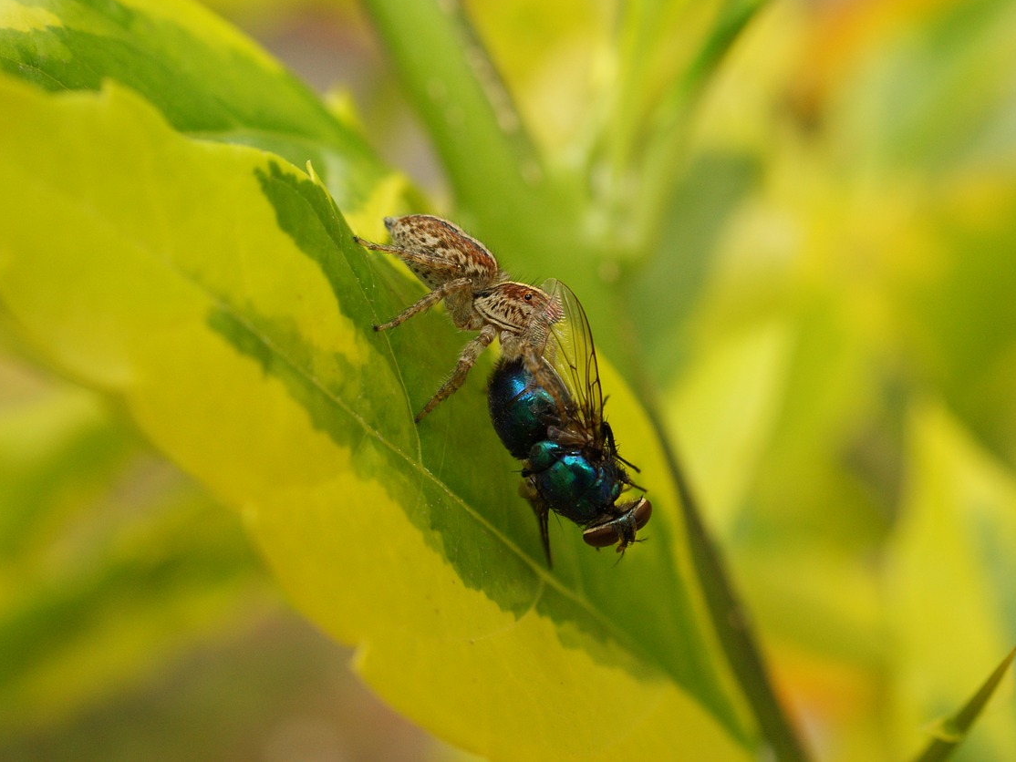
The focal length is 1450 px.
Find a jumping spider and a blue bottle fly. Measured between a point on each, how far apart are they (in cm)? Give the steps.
Jumping spider: at (471, 297), depth ≈ 6.7 cm
Blue bottle fly: at (566, 435), depth ≈ 5.9 cm
Offset in the image plane ≈ 0.7 cm
Depth offset = 6.7 - 5.9 = 0.8 cm
Distance = √(offset in the image plane² + depth offset²) = √(0.7² + 0.8²) = 1.1 cm
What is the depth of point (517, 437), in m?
0.06
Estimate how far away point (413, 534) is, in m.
0.05
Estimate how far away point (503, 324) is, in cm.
6.4
